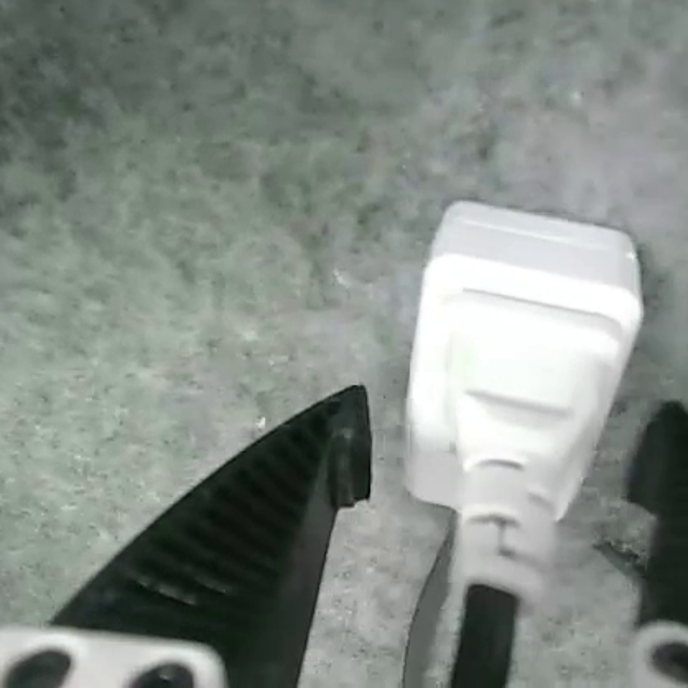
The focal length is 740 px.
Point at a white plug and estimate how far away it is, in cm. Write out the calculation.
Position in the image: (532, 308)
Opposite edges: (412, 371), (603, 424)
Apparent size = √((603 - 412)² + (424 - 371)²) = 198 px
Actual size ≈ 2.9 cm
Depth = focal length × actual size / apparent size = 740 × 2.9 / 198 = 10.8 cm
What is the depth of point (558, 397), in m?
0.102
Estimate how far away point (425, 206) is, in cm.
11.5
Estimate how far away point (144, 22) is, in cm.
10.6
